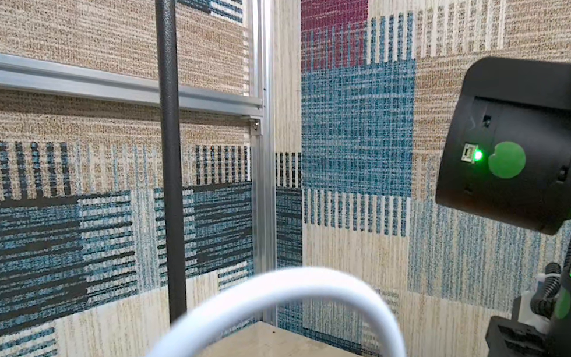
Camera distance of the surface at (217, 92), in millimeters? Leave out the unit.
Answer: 688
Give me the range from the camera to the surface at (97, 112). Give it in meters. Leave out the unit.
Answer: 0.565
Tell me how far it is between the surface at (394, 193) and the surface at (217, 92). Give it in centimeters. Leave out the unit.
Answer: 32.6
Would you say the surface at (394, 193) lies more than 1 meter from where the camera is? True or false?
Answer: false
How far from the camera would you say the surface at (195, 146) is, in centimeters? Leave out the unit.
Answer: 68.2
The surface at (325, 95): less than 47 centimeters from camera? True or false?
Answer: false
